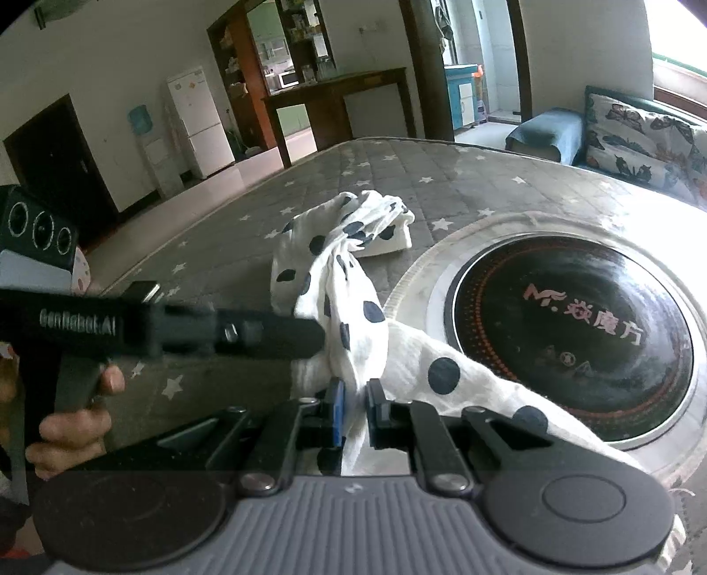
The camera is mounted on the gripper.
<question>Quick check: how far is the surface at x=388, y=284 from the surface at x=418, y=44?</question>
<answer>2340 mm</answer>
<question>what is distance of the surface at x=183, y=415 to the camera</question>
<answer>233 mm.</answer>
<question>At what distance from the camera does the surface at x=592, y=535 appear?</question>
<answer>Looks like 33 mm.</answer>
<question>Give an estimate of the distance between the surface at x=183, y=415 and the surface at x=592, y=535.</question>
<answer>It comes to 274 mm.</answer>
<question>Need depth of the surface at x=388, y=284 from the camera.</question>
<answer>Approximately 300 mm.</answer>
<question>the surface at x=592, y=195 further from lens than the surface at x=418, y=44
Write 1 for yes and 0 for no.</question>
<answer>0</answer>
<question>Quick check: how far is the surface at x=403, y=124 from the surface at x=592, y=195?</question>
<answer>That's roughly 2300 mm.</answer>
